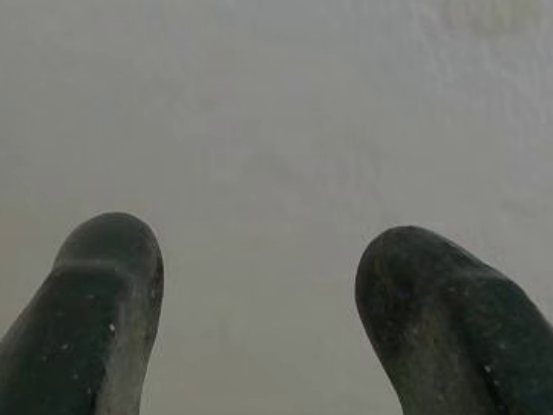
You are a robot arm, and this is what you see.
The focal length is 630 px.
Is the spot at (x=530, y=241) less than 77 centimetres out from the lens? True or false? True.
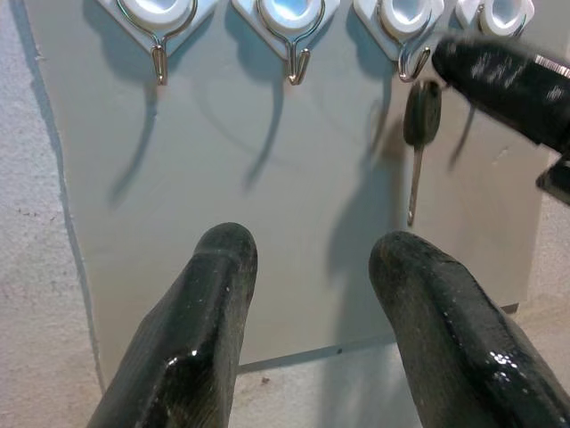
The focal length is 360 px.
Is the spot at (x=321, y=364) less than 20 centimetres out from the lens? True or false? False.
